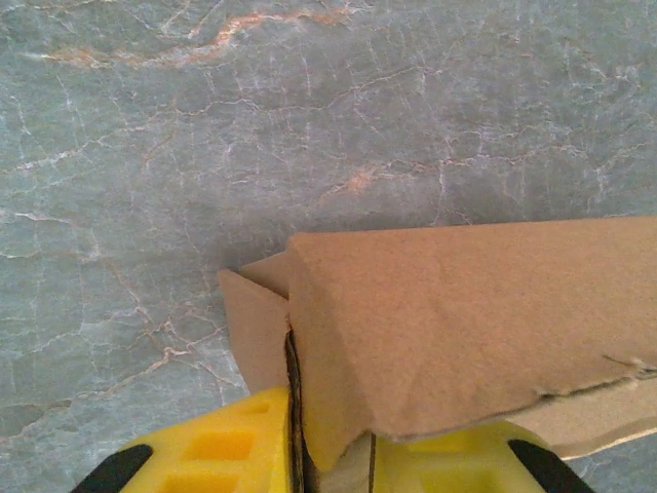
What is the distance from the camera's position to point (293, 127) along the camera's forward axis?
241mm

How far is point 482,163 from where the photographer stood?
0.933ft

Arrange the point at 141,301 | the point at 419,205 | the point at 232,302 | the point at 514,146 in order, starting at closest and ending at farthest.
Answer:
the point at 232,302
the point at 141,301
the point at 419,205
the point at 514,146

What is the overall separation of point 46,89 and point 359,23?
17.9 centimetres

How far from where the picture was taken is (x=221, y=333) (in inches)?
9.31

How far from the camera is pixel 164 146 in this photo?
0.22 meters

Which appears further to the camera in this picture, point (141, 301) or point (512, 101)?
point (512, 101)

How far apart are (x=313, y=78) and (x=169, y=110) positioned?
8.6 cm

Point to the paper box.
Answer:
(462, 318)

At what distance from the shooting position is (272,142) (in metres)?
0.24

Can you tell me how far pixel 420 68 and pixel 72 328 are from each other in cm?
25.9

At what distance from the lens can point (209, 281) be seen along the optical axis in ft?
0.76

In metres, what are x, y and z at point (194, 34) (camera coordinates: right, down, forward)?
(-0.071, -0.117, 0.220)

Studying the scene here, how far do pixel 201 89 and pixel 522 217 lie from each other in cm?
23.6

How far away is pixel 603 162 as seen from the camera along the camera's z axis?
32.0 cm

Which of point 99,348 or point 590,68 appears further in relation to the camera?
point 590,68

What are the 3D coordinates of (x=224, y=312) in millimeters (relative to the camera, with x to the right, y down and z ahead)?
(-58, 38, 236)

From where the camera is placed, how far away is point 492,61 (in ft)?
0.92
